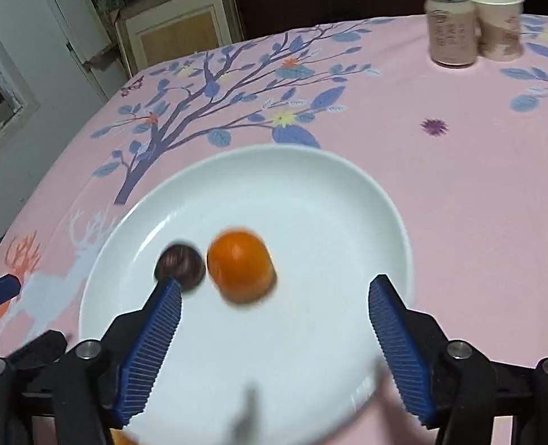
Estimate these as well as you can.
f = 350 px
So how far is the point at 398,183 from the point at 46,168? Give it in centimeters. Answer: 144.5 centimeters
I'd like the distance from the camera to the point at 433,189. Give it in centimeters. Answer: 26.5 centimeters
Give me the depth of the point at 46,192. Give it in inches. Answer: 18.3 inches
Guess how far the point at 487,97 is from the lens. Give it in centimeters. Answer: 30.9 centimeters
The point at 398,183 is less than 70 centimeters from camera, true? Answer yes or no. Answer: Yes
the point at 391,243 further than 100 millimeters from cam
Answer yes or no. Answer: Yes
